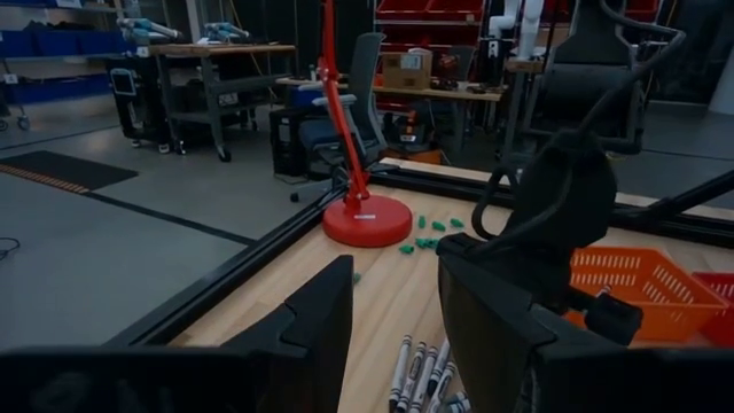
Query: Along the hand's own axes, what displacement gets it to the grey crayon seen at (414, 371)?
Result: Right 3.1 centimeters, down 20.3 centimeters, forward 17.6 centimeters
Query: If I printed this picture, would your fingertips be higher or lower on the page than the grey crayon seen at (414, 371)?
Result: Higher
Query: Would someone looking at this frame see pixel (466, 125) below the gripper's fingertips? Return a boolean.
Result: False
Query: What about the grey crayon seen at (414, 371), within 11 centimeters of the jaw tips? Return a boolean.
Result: False
